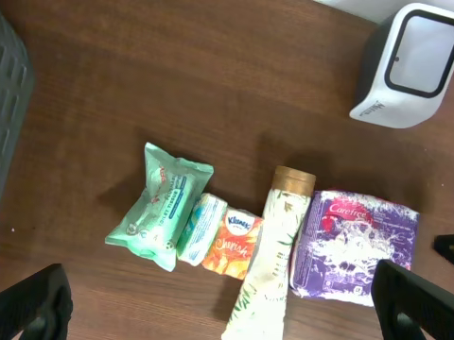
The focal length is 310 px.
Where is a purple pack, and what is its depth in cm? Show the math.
Pixel: (359, 228)
Opposite edges: (297, 240), (411, 257)
Span in pixels = √((411 − 297)² + (257 − 240)²) = 115 px
True span ≈ 13.1 cm
Distance = focal length × true span ÷ span in pixels = 310 × 13.1 ÷ 115 = 35.3 cm
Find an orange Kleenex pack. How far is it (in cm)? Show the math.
Pixel: (227, 260)
Opposite edges: (222, 273), (246, 212)
Span in pixels = √((246 − 222)² + (273 − 212)²) = 66 px
True span ≈ 7.4 cm
Distance = focal length × true span ÷ span in pixels = 310 × 7.4 ÷ 66 = 34.8 cm
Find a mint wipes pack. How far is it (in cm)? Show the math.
Pixel: (148, 231)
Opposite edges: (139, 255), (180, 157)
Span in pixels = √((180 − 139)² + (255 − 157)²) = 106 px
True span ≈ 11.7 cm
Distance = focal length × true span ÷ span in pixels = 310 × 11.7 ÷ 106 = 34.2 cm
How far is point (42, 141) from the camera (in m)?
0.353
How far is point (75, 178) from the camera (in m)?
0.356
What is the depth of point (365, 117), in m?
0.398
